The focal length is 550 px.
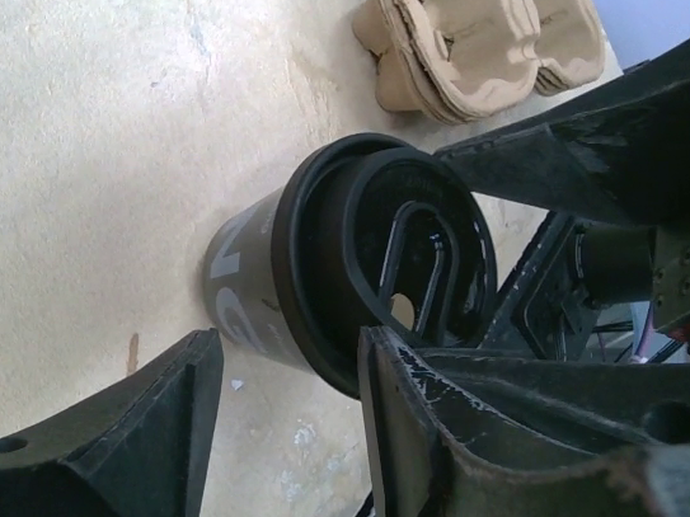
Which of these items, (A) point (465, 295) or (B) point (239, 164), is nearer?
(A) point (465, 295)

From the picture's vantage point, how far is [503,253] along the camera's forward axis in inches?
15.44

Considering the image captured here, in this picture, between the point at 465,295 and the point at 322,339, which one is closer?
the point at 322,339

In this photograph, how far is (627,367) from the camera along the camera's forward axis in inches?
4.41

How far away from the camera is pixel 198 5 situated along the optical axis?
257mm

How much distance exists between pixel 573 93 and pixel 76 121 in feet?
1.415

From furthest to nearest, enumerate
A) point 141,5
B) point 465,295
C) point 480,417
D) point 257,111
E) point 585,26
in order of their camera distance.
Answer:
point 585,26
point 257,111
point 141,5
point 465,295
point 480,417

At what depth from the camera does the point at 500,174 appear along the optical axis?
183mm

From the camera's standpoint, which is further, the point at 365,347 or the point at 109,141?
the point at 109,141

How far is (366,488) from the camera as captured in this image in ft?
0.940

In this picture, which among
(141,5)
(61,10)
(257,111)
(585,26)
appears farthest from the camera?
(585,26)

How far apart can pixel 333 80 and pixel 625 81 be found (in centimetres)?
18.6

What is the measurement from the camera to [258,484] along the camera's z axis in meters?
0.247

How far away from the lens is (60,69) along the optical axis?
21.2 cm

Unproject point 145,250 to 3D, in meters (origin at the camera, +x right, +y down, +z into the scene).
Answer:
(-0.084, -0.003, 0.226)

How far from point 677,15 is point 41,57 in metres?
0.599

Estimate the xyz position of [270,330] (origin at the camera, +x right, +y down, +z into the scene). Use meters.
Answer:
(-0.025, 0.024, 0.183)

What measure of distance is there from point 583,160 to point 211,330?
121mm

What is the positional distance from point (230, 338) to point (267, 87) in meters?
0.130

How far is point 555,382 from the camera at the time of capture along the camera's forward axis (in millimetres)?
120

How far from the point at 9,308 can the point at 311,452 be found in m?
0.151

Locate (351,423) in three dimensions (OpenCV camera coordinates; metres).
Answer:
(0.003, 0.086, 0.285)

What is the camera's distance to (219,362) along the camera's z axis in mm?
139
